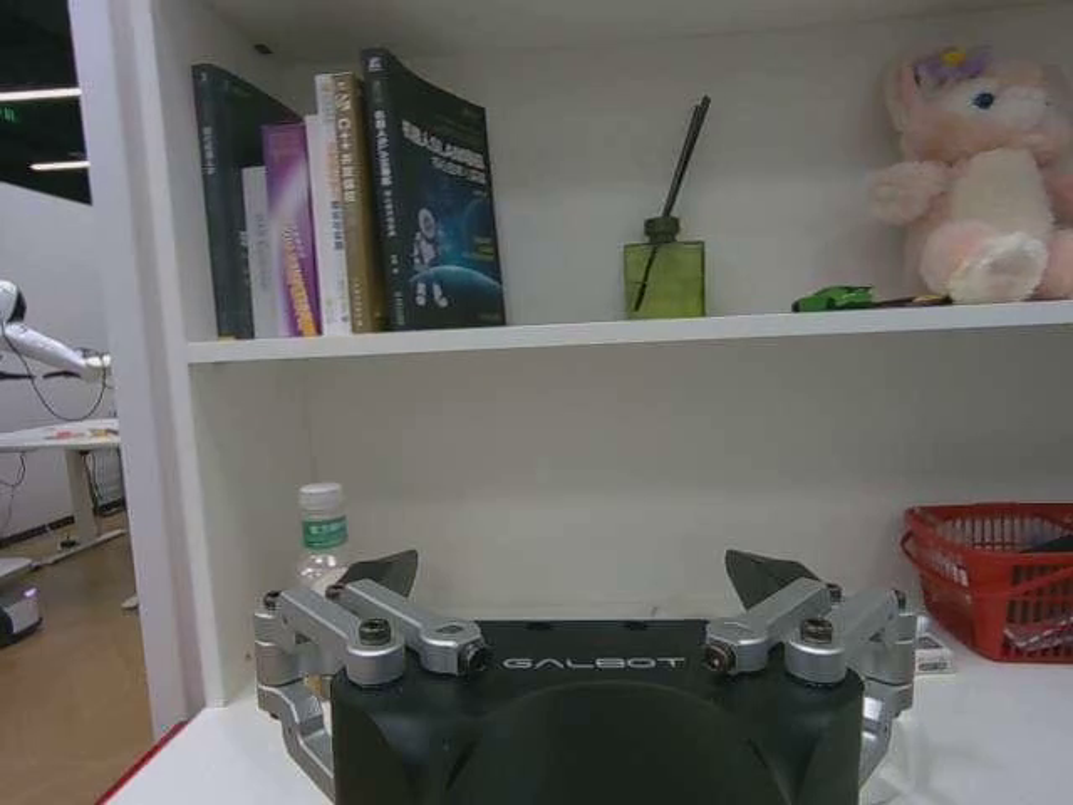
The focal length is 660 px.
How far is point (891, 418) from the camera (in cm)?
78.0
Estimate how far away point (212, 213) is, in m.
0.63
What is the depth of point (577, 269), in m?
0.79
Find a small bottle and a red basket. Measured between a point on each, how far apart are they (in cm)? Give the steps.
Small bottle: at (322, 569), depth ~ 63.8 cm
Red basket: at (1003, 599), depth ~ 62.1 cm
Offset across the image ~ 65.1 cm
Depth offset = 63.8 - 62.1 = 1.7 cm
Straight-line distance = sqrt(offset across the image**2 + depth offset**2) = sqrt(65.1**2 + 1.7**2) = 65.1 cm
